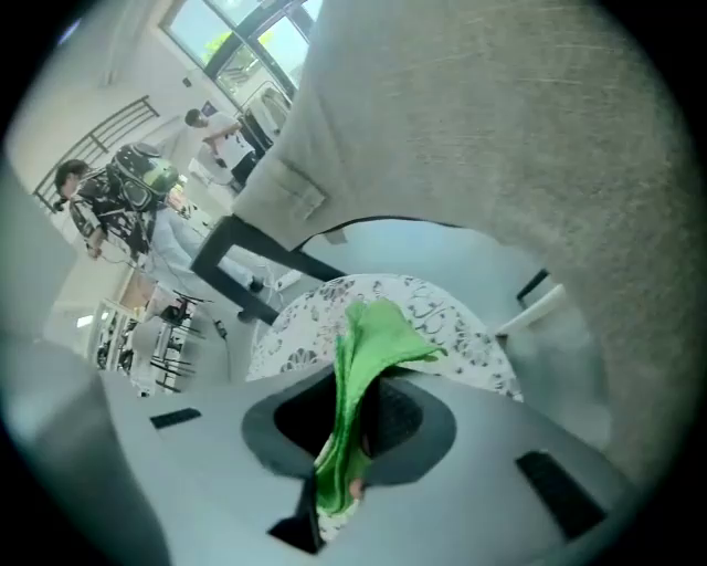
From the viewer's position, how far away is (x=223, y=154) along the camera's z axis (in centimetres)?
138.9

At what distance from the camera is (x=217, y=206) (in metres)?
2.836

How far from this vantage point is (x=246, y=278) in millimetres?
1126

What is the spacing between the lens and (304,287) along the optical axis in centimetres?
100.2

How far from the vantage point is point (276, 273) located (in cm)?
122.2

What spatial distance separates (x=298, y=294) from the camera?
0.993 m

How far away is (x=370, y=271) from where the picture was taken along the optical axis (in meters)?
0.860

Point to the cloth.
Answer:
(370, 337)

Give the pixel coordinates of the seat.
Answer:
[442, 321]

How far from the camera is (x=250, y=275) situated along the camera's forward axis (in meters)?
1.165
